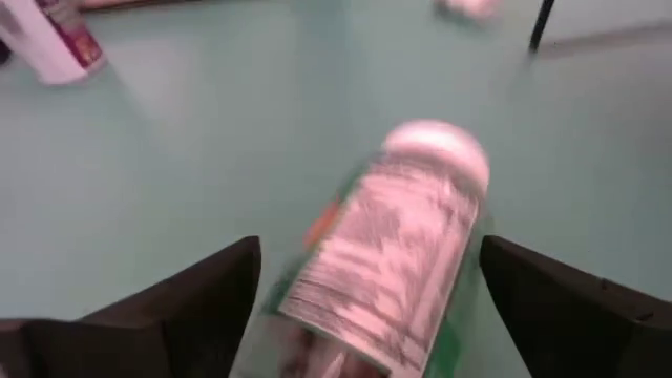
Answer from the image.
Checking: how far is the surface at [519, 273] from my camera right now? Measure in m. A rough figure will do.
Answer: The surface at [519, 273] sits about 0.09 meters away.
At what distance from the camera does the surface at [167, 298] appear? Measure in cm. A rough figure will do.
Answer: Close to 7 centimeters.
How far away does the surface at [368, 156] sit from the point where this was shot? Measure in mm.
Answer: 215 millimeters.
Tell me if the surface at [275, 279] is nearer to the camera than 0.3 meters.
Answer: yes
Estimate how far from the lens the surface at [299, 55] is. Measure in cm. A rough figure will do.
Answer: Roughly 31 centimeters.
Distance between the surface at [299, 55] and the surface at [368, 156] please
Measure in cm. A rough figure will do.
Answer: Around 15 centimeters.
